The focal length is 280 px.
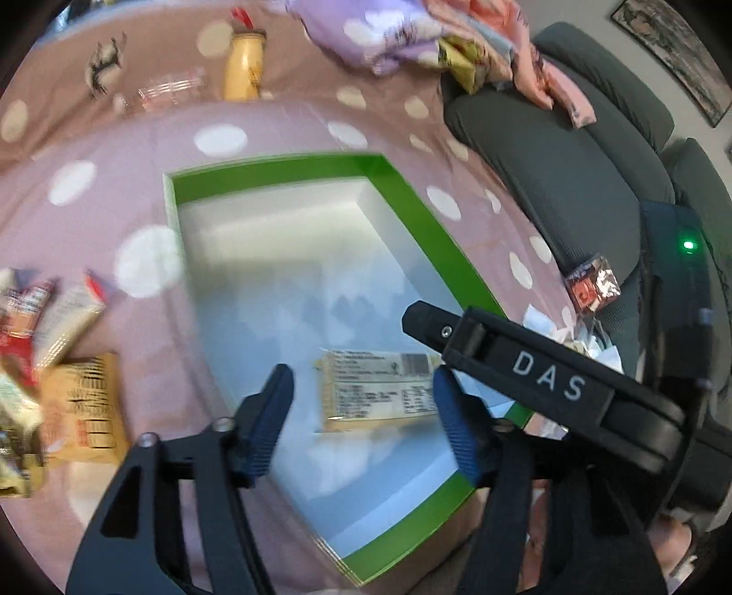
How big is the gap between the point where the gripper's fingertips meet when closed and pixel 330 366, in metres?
0.057

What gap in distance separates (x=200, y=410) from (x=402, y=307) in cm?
18.8

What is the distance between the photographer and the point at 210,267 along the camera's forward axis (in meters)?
0.196

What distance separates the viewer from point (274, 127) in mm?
317

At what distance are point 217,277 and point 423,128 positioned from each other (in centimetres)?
57.0

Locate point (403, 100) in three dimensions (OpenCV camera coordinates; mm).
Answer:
(90, -474, 544)

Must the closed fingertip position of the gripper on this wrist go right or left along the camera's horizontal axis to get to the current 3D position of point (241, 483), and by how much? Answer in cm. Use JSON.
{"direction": "left", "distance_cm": 3.5}

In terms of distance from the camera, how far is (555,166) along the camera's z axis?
50.6cm

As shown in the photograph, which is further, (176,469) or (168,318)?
(168,318)

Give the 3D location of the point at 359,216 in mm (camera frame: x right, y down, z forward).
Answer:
(-7, -88, 291)

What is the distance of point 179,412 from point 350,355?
125 mm

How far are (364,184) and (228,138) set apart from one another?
0.608 feet

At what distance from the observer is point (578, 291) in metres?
0.475

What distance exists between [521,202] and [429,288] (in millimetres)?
489

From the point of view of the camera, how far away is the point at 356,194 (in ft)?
0.928

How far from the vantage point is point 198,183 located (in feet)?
0.529

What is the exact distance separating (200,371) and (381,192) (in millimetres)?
225

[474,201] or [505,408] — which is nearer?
[505,408]

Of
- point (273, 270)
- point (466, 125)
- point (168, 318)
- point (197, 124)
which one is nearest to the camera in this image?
point (168, 318)

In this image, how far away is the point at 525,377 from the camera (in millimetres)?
65

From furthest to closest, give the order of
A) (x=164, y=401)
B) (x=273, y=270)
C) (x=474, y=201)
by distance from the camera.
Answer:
(x=474, y=201), (x=273, y=270), (x=164, y=401)

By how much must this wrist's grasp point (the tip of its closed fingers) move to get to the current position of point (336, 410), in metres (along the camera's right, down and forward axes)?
(-0.019, 0.036, 0.038)

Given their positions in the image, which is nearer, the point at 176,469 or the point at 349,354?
the point at 176,469

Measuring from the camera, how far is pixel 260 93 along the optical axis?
13.86 inches

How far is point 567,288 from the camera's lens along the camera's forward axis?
496 mm

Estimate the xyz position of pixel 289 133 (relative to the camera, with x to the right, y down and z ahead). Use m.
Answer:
(-0.103, -0.224, 0.323)

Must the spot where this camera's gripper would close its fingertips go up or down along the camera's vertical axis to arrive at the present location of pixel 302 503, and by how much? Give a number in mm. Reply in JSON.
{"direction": "down", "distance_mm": 97}
